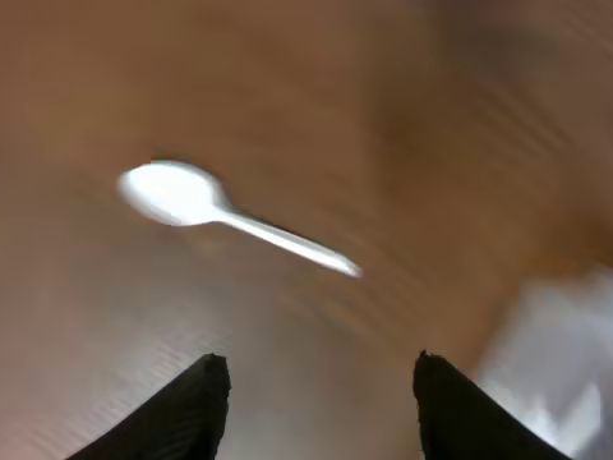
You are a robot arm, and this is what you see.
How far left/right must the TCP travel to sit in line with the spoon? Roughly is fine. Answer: 10 centimetres left
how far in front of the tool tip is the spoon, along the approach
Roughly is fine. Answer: 19 centimetres
